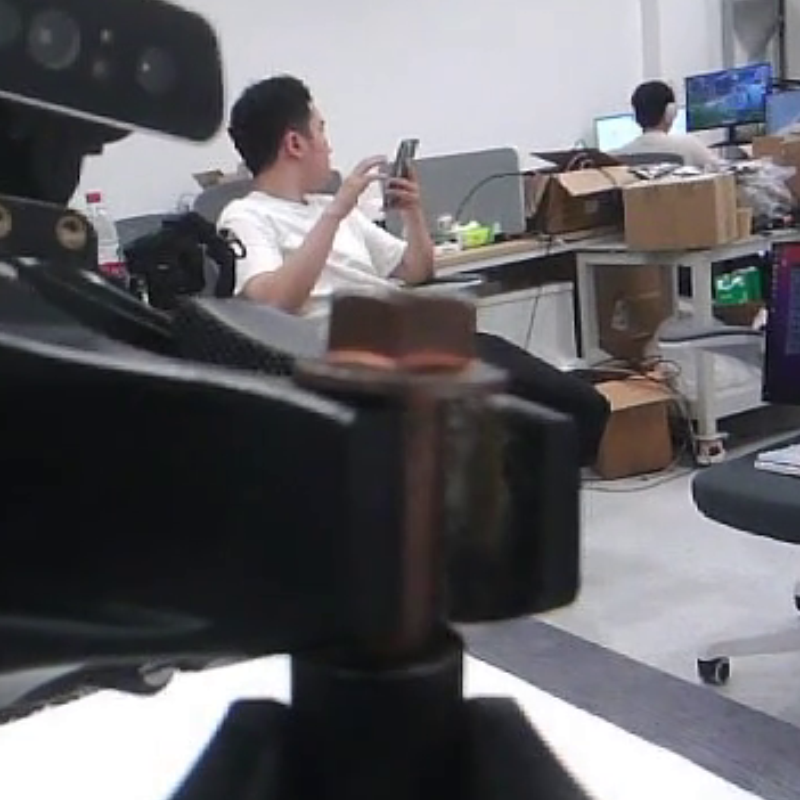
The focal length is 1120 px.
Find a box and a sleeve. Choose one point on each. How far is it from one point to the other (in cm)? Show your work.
Box: pixel (682, 213), depth ≈ 330.7 cm
Sleeve: pixel (263, 258), depth ≈ 247.8 cm
Gap in the image plane ≈ 118.9 cm
Depth gap = 330.7 - 247.8 = 82.9 cm
Straight-line distance = sqrt(gap in the image plane^2 + depth gap^2) = sqrt(118.9^2 + 82.9^2) = 144.9 cm
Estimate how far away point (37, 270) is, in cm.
16.7
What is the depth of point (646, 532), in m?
2.985
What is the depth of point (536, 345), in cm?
377.9
